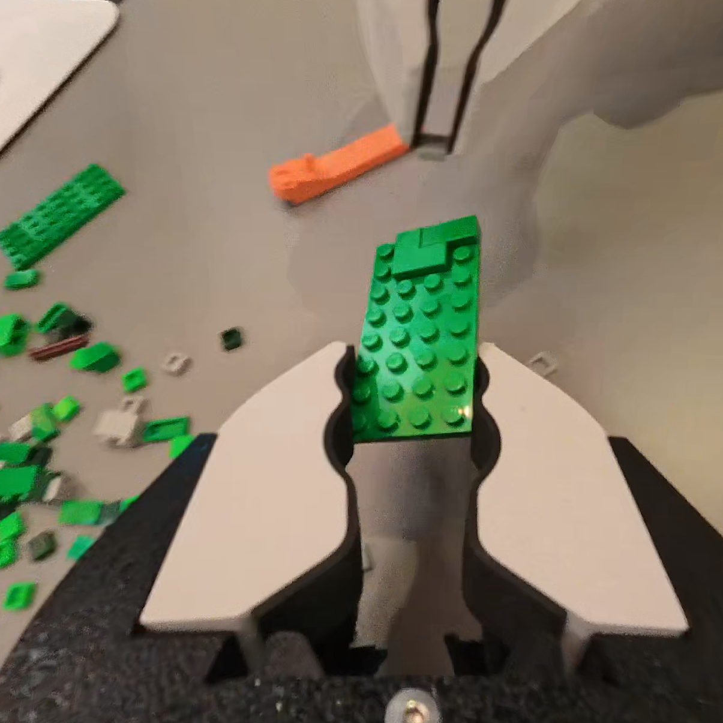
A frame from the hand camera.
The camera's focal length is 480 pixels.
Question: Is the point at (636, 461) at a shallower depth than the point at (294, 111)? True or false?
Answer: True.

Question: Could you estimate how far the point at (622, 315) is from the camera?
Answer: About 163 millimetres.

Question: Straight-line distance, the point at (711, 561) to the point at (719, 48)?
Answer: 245 millimetres or so.

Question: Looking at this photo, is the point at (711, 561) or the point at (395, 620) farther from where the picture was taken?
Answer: Probably the point at (395, 620).

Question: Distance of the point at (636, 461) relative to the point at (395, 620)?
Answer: approx 92 millimetres

